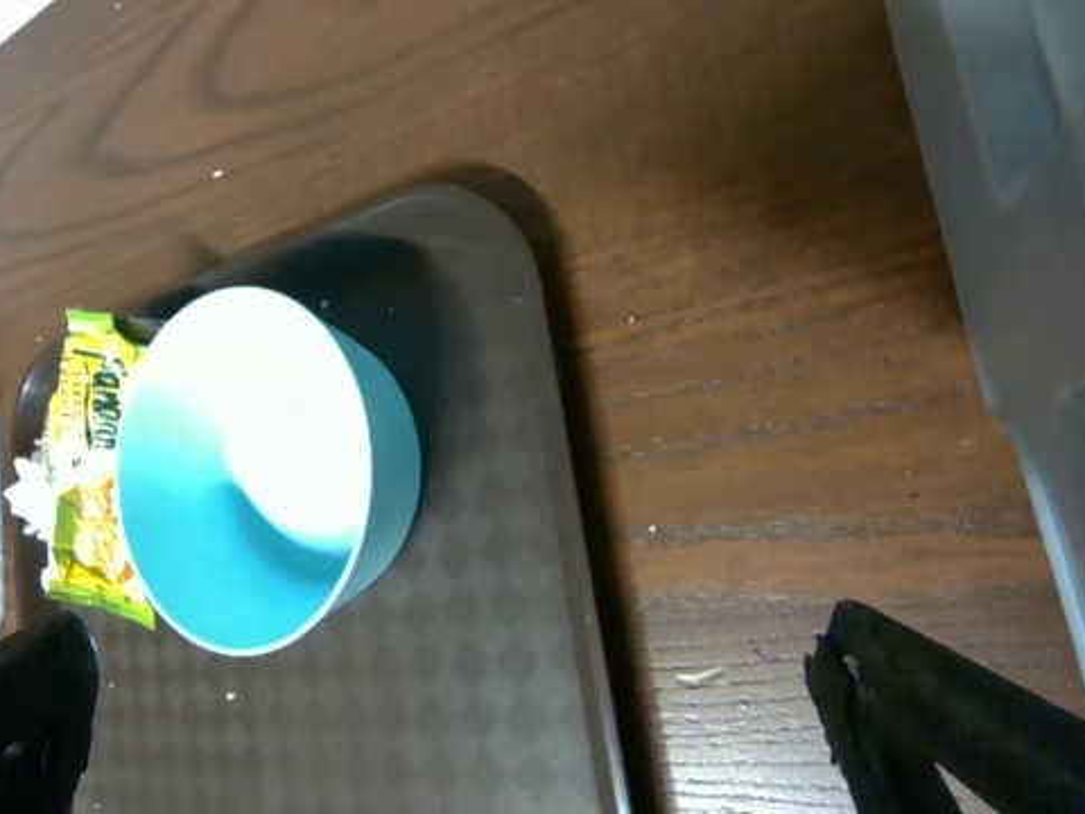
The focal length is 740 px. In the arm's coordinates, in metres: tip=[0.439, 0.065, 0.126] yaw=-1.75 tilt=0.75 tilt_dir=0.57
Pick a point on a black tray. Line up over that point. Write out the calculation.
Black tray: pixel (432, 708)
Where the gripper would land: (697, 566)
Error right in the image ~ -0.088 m
Error up in the image ~ -0.055 m
Image right, in the arm's axes = (cos(yaw), sin(yaw)) = (cos(-1.75), sin(-1.75)) = (-0.178, -0.984)
Image up, in the arm's axes = (-sin(yaw), cos(yaw)) = (0.984, -0.178)
Move = error right * image right + error up * image up = -0.088 * (-0.178, -0.984) + (-0.055) * (0.984, -0.178) = (-0.038, 0.096) m
Goal = tip + move = (0.439, 0.065) + (-0.038, 0.096) = (0.401, 0.161) m
Distance to move = sqrt((-0.038)**2 + 0.096**2) = 0.103 m
Lined up before moving (within 0.02 m)? 0.103 >= 0.02, so no
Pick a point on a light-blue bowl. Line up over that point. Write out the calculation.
Light-blue bowl: pixel (265, 437)
Where the gripper would land: (697, 566)
Error right in the image ~ -0.164 m
Error up in the image ~ 0.038 m
Image right, in the arm's axes = (cos(yaw), sin(yaw)) = (cos(-1.75), sin(-1.75)) = (-0.178, -0.984)
Image up, in the arm's axes = (-sin(yaw), cos(yaw)) = (0.984, -0.178)
Move = error right * image right + error up * image up = -0.164 * (-0.178, -0.984) + 0.038 * (0.984, -0.178) = (0.067, 0.155) m
Goal = tip + move = (0.439, 0.065) + (0.067, 0.155) = (0.506, 0.220) m
Distance to move = sqrt(0.067**2 + 0.155**2) = 0.169 m
Lined up before moving (within 0.02 m)? 0.169 >= 0.02, so no
